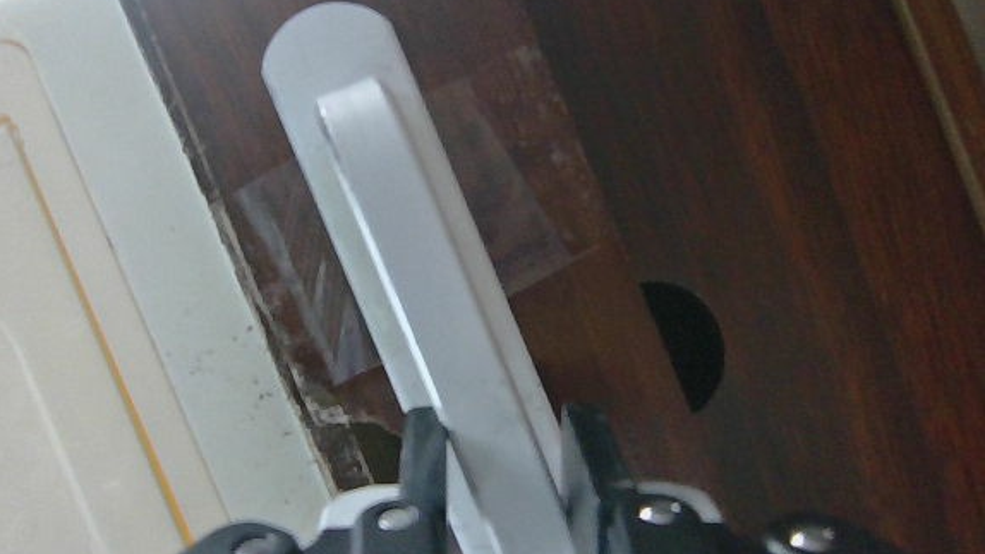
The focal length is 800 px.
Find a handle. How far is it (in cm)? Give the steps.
Location: (436, 325)
Opposite edges: (382, 360), (509, 307)
Size in the image = √((509 - 382)² + (360 - 307)²) = 138 px
Physical size ≈ 2.8 cm
Distance from the camera = focal length · physical size / size in the image = 800 · 2.8 / 138 = 16.2 cm
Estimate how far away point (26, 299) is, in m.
0.212
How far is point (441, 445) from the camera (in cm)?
13.5
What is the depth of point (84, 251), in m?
0.213
